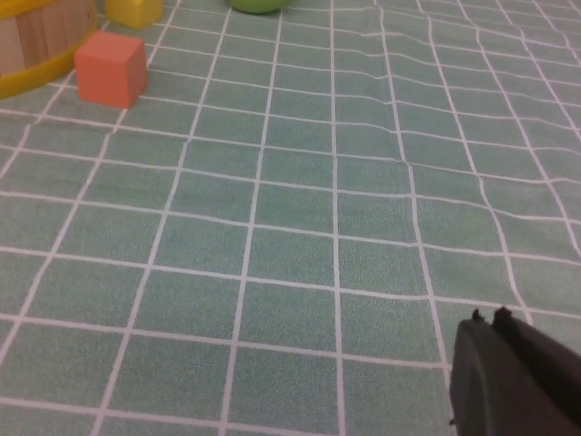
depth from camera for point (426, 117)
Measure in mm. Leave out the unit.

407

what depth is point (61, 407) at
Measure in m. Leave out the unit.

0.215

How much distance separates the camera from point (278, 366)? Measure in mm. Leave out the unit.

238

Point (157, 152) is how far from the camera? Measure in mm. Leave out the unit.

341

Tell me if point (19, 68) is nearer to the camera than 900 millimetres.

Yep.

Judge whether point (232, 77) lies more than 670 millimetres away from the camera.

Nope.

